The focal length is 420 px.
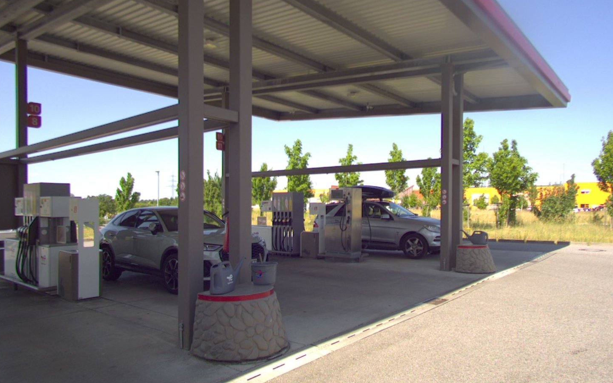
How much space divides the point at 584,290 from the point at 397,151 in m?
21.5

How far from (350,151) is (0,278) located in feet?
89.1

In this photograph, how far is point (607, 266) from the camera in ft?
33.2

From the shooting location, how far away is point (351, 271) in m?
9.69

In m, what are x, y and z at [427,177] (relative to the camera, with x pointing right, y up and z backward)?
(9.42, 1.03, -33.29)

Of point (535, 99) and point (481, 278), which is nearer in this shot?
point (481, 278)

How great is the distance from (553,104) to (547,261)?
16.4 feet

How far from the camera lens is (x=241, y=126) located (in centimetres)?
486

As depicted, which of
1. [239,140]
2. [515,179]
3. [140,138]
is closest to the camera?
[239,140]

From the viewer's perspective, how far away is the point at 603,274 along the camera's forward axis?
8.94m

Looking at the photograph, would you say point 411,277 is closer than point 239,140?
No

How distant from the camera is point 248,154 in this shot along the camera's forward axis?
4.91 metres

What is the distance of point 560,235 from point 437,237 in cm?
1155

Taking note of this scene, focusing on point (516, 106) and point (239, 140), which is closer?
point (239, 140)

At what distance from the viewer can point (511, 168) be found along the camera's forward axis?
25.1 m

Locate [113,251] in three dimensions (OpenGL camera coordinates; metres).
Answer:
(-4.01, -1.22, -8.68)

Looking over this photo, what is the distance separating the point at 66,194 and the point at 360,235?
7314 millimetres

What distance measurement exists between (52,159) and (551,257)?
13.1 m

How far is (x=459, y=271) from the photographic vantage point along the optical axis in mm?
9439

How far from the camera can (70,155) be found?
26.8 feet

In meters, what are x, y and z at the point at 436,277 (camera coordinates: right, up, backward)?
(2.70, -1.75, -8.79)

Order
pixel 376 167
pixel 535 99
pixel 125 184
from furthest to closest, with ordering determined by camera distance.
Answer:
pixel 125 184
pixel 535 99
pixel 376 167

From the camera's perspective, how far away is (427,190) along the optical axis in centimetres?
3357
